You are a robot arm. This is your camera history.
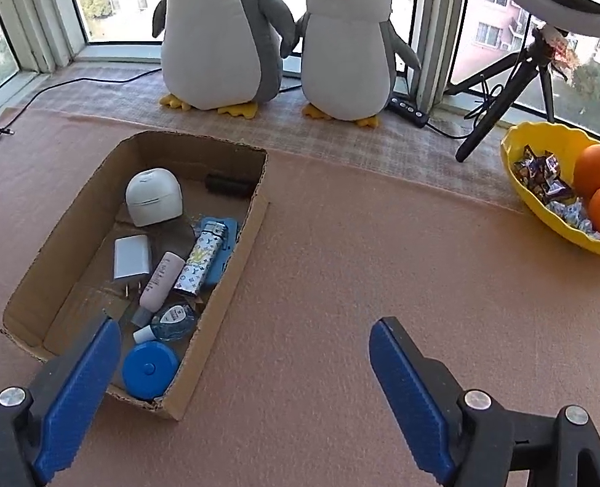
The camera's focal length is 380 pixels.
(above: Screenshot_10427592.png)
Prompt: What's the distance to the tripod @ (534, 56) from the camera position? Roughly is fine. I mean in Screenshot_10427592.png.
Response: 350 mm.

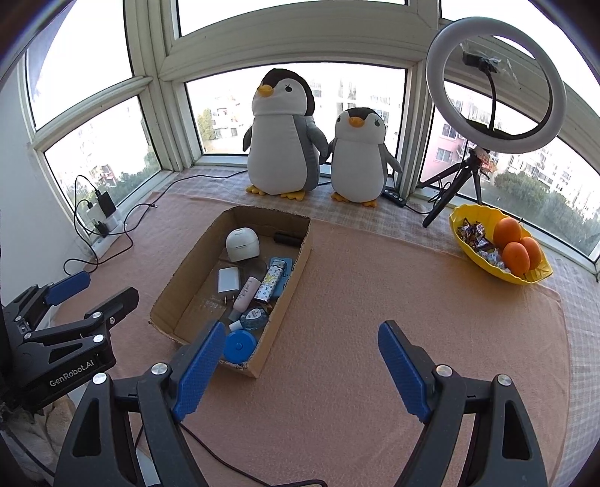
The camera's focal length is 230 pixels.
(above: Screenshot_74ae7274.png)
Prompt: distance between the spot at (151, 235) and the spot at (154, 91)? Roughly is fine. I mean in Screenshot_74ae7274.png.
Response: 467 mm.

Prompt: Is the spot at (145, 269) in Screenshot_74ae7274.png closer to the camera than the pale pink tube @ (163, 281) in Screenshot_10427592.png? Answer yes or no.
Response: No.

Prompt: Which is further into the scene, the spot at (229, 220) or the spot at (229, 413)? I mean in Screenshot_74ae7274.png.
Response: The spot at (229, 220).

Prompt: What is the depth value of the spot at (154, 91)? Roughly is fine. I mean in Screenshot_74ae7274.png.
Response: 458 mm.

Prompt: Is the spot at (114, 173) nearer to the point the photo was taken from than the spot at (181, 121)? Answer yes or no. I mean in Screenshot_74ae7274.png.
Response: Yes.

